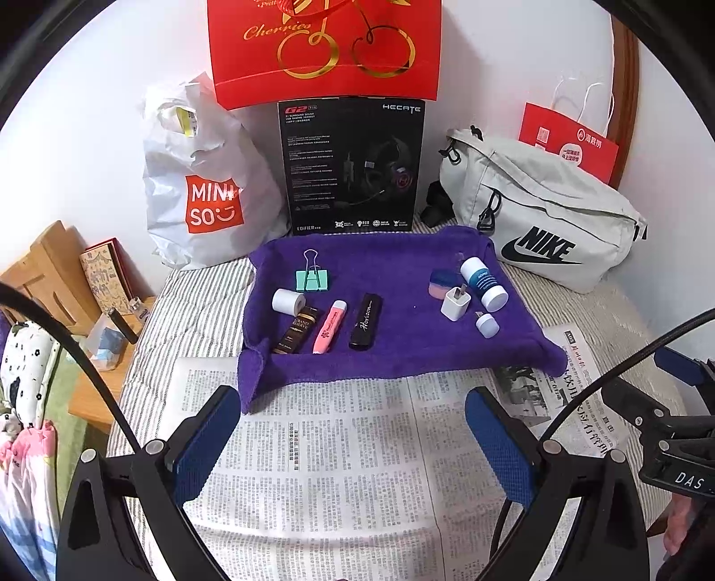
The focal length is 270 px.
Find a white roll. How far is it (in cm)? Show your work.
Location: (287, 301)
Edge pixels: (272, 298), (304, 306)
Apparent size = sqrt((304 - 272)**2 + (306 - 298)**2) = 33 px
Physical size ~ 3.9 cm
Depth = focal length * physical size / apparent size = 270 * 3.9 / 33 = 31.9 cm
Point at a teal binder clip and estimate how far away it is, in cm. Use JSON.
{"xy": [313, 279], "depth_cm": 35.6}
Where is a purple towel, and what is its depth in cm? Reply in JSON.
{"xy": [393, 353], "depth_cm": 25.7}
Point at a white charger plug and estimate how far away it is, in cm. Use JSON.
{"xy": [456, 304], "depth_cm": 30.6}
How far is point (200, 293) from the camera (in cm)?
36.8
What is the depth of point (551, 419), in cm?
23.0
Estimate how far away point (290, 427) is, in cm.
24.2
